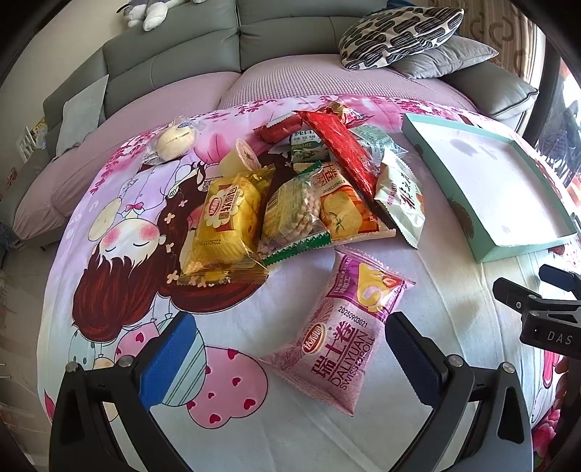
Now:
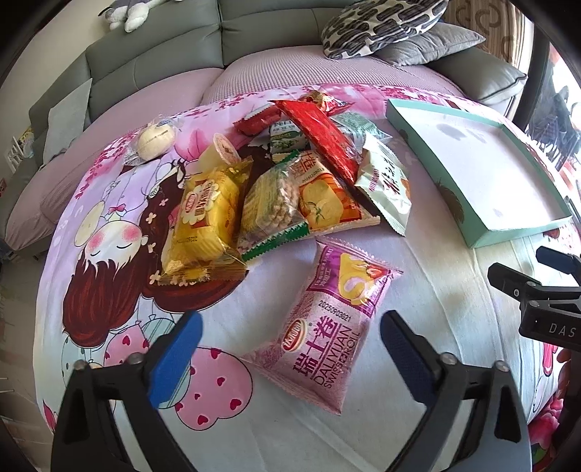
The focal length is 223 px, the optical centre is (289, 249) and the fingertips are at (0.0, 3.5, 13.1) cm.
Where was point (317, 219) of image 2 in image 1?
[337, 229]
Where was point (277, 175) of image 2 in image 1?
[301, 184]
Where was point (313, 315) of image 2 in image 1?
[333, 320]
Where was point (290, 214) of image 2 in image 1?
[312, 223]
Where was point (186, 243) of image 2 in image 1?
[208, 245]
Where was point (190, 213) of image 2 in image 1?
[214, 216]
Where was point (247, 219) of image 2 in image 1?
[269, 226]
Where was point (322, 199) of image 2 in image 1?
[343, 211]
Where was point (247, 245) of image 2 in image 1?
[267, 251]
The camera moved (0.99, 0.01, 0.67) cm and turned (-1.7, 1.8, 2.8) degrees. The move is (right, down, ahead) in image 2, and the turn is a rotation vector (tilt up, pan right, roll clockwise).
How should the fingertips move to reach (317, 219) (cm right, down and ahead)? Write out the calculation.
In image 1: (337, 229)
Lens distortion: small
Without the rotation = (337, 229) rotated by (1.7, -1.8, -2.8) degrees = (329, 220)
Shift in x = 329 - 317 = 12 px
Pixels from centre = 329 - 289 = 40 px
Depth = (focal length * move right - pixels from centre * move ahead) / shift = (223 * 0.99 - 40 * 0.67) / 12 = (220.77 - 26.8) / 12 = 193.97 / 12 = 16.2 cm
Right of the camera = (x - centre x) * depth / focal length = (317 - 289) * 16.2 / 223 = 2.0 cm
Down from the camera = (y - centre y) * depth / focal length = (219 - 249) * 16.2 / 223 = -2.2 cm
Offset = (right, down, depth) - fingertips = (2.0, -2.2, 16.2) - (0.0, 3.5, 13.1) = (2.0, -5.7, 3.1) cm
Would the fingertips close on that exact spot? no
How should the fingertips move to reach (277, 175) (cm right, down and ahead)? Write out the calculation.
In image 1: (301, 184)
Lens distortion: small
Without the rotation = (301, 184) rotated by (1.7, -1.8, -2.8) degrees = (291, 176)
Shift in x = 291 - 277 = 14 px
Pixels from centre = 291 - 289 = 2 px
Depth = (focal length * move right - pixels from centre * move ahead) / shift = (223 * 0.99 - 2 * 0.67) / 14 = (220.77 - 1.34) / 14 = 219.43 / 14 = 15.7 cm
Right of the camera: about -0.9 cm
Down from the camera: about -5.5 cm
Offset = (right, down, depth) - fingertips = (-0.9, -5.5, 15.7) - (0.0, 3.5, 13.1) = (-0.9, -9.0, 2.6) cm
Would the fingertips close on that exact spot? no
